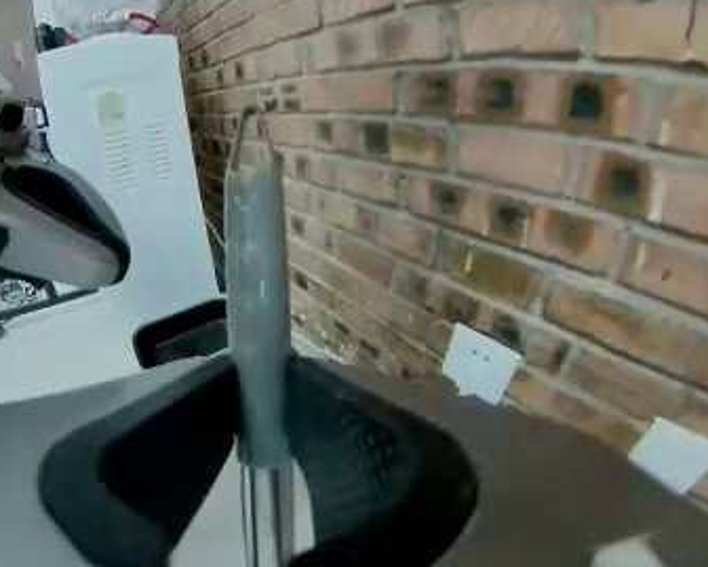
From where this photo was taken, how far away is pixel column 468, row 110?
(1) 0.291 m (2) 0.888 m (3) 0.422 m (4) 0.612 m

1

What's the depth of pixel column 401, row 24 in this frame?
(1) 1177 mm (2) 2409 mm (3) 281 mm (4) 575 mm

3

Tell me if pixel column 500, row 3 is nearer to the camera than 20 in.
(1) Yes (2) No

1

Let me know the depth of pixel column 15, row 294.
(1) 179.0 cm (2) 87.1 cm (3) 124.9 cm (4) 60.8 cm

2

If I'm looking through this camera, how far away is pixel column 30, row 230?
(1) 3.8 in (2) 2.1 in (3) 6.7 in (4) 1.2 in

1

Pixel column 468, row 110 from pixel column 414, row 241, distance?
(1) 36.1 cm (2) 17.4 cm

2

